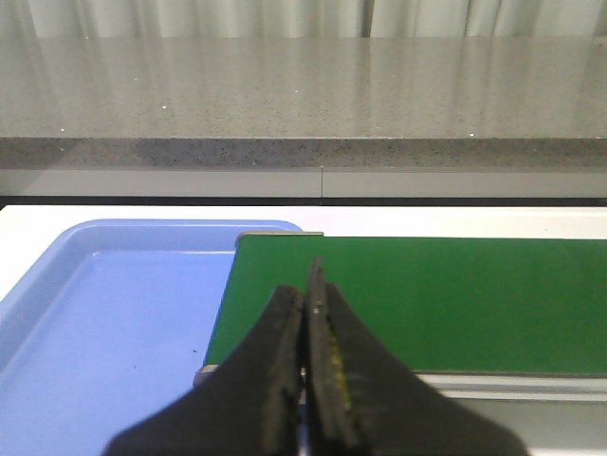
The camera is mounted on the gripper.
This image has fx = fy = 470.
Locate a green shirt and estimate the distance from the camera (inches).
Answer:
I'd need a view that shows the green shirt, and this one doesn't.
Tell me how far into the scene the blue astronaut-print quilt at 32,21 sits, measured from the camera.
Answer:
I don't see the blue astronaut-print quilt anywhere in the frame.
